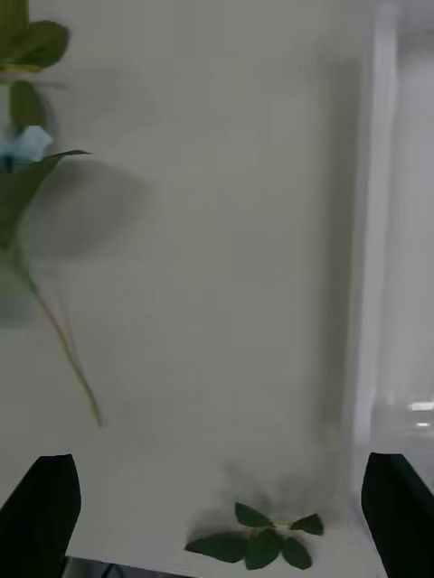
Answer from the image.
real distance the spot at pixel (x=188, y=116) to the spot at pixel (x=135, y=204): 8.0 centimetres
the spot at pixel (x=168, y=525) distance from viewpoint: 36.7 centimetres
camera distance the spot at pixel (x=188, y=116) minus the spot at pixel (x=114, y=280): -4.3 centimetres
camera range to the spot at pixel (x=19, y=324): 34.3 centimetres
